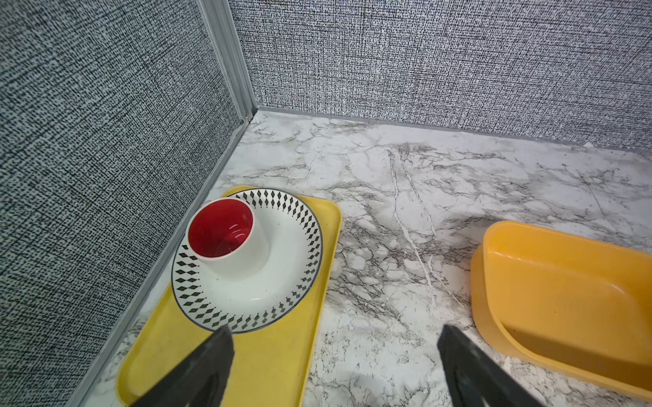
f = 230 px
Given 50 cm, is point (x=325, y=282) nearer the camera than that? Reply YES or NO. YES
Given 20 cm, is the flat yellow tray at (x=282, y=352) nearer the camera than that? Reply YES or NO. NO
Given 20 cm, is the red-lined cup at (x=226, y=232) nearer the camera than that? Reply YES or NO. NO
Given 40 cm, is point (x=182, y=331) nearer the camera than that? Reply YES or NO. YES
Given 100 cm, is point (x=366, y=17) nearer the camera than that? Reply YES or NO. YES
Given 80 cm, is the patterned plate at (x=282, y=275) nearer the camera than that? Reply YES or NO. YES
